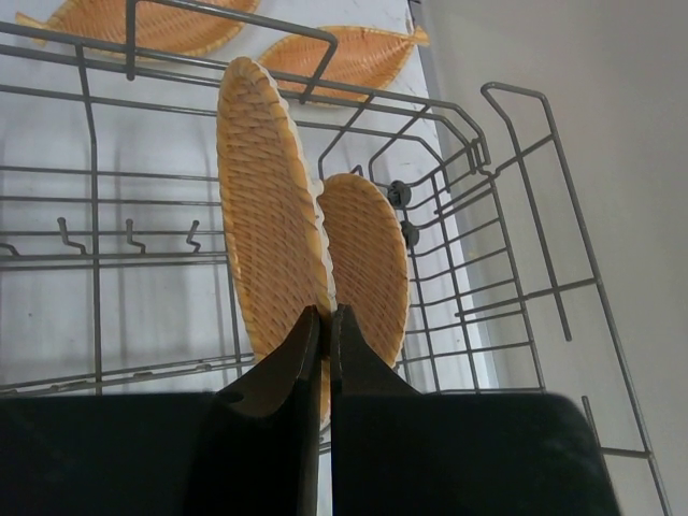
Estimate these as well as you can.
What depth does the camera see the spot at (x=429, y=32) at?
I'd estimate 67.1cm.
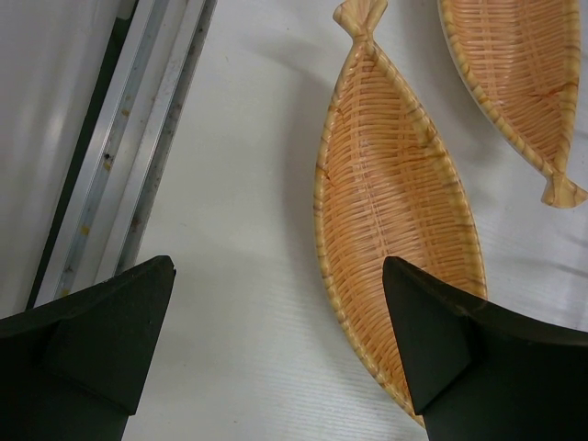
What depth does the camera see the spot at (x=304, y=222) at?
I'd estimate 23.9cm.
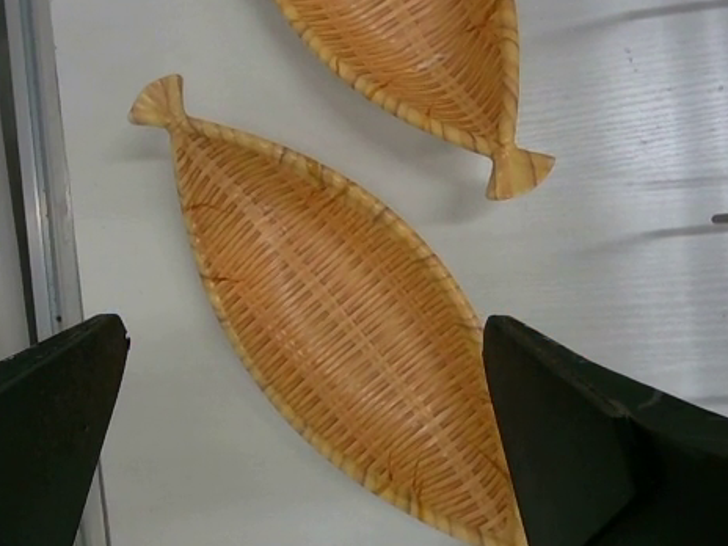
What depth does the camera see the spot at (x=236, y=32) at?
I'd estimate 32.4cm.
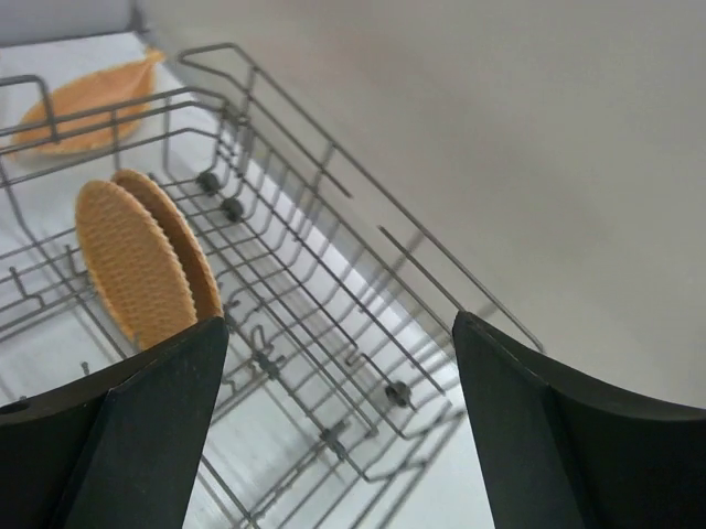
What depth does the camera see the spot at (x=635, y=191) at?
I'd estimate 38.0cm.
